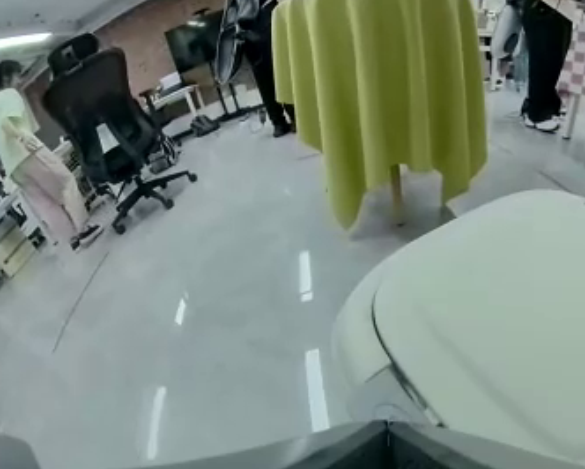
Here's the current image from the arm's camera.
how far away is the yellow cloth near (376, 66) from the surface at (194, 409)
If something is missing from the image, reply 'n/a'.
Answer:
0.959 meters
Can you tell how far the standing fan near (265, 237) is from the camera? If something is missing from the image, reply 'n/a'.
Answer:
n/a
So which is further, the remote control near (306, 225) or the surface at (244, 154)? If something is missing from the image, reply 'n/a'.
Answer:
n/a
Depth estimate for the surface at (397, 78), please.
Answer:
0.611 meters
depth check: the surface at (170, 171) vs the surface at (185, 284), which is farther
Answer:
The surface at (170, 171)
